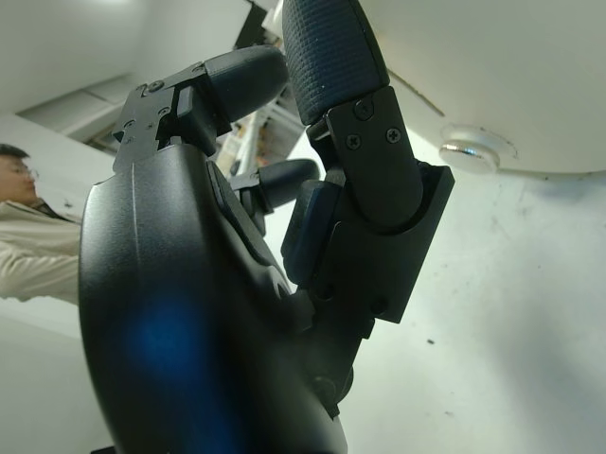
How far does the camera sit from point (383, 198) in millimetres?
74

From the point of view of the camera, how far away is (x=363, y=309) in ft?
0.256

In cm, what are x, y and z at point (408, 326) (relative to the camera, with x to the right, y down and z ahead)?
(8.5, 8.1, 21.2)

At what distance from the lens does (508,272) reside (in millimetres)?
169

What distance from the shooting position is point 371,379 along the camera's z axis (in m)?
0.222

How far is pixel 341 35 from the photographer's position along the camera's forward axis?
6.9 cm

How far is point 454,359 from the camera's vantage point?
0.582 ft

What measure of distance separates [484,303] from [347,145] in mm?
164

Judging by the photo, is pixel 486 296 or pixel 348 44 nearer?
pixel 348 44

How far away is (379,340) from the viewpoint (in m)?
0.228

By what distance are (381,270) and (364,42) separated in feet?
0.192

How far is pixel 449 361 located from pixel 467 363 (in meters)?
0.011

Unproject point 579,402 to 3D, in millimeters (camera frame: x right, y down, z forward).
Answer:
(131, 85, 123)

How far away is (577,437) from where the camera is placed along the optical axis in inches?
4.68

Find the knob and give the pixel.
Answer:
(469, 151)

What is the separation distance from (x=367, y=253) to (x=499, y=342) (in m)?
0.143

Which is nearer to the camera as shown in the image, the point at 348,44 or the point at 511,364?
the point at 348,44

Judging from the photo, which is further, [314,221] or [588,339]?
[588,339]
